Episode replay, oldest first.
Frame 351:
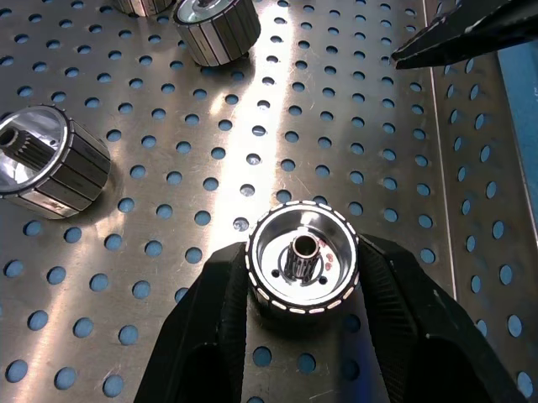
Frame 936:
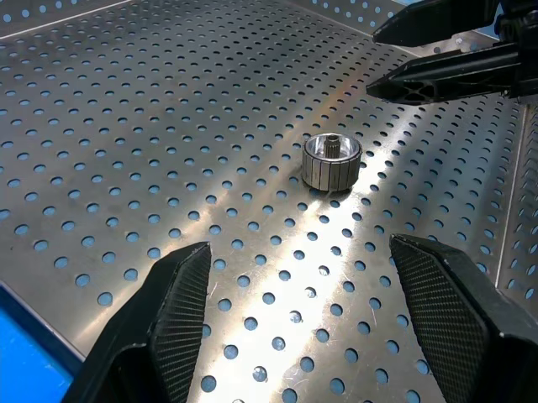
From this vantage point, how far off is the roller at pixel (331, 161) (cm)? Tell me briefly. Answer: Its depth is about 23.7 centimetres.
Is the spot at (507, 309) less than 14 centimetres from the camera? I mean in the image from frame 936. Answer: Yep.
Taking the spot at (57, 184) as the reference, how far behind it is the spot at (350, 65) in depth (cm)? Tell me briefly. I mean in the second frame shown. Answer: About 16.1 centimetres.
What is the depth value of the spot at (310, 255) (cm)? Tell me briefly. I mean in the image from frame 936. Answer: Depth: 21.7 centimetres.
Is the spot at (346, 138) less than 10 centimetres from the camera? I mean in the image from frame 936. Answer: Nope.
